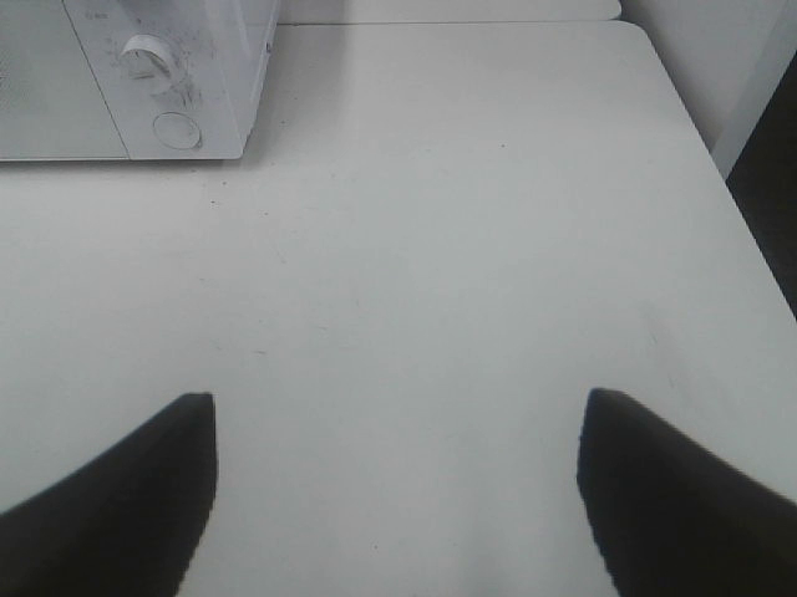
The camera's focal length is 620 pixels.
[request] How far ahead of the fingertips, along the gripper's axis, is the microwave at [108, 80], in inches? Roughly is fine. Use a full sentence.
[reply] Along the tool axis, the microwave at [108, 80] sits beyond the tool tip by 15 inches.
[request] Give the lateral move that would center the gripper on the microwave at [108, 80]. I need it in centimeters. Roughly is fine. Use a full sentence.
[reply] The left-right offset of the microwave at [108, 80] with respect to the end effector is 20 centimeters left.
